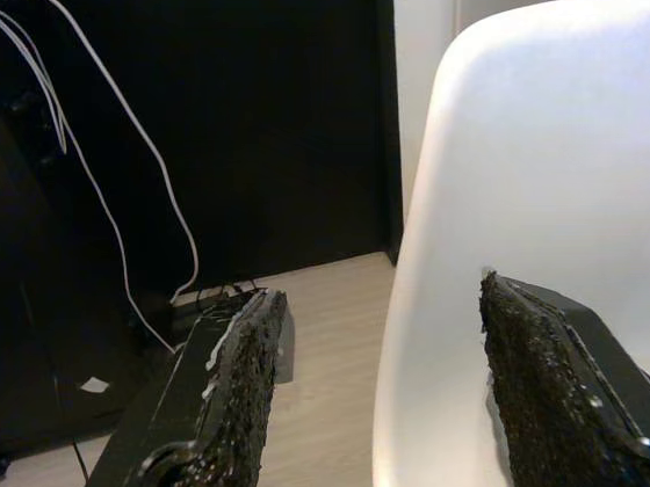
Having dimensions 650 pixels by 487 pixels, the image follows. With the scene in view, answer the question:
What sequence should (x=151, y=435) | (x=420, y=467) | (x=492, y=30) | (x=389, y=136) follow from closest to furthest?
(x=151, y=435) < (x=492, y=30) < (x=420, y=467) < (x=389, y=136)

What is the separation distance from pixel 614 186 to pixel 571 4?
143 mm

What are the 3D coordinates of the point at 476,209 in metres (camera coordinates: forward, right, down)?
(0.365, 0.117, -0.027)

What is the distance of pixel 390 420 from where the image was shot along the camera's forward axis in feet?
1.348

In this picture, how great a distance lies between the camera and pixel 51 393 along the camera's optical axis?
2.836 feet

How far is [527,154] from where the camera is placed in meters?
0.361

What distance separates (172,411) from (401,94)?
3.467ft

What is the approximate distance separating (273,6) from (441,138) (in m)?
0.687

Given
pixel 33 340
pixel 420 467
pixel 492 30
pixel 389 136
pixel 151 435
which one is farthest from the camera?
pixel 389 136

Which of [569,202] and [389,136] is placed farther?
[389,136]

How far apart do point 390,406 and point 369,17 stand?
0.802 meters

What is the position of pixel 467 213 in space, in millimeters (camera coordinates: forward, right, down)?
(364, 110, -23)

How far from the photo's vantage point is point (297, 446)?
0.890m

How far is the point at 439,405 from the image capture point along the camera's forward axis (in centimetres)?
42.7

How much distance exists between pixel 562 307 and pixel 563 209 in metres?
0.342

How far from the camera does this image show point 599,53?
0.343 metres

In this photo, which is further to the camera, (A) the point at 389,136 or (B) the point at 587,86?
(A) the point at 389,136

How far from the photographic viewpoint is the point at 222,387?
0.222 ft

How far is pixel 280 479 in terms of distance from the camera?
85.4 centimetres

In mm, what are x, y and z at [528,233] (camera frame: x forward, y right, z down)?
(385, 167, -8)

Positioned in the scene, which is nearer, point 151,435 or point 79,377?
point 151,435

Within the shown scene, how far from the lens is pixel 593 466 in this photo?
6.0cm

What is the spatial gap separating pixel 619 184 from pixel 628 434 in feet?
1.251
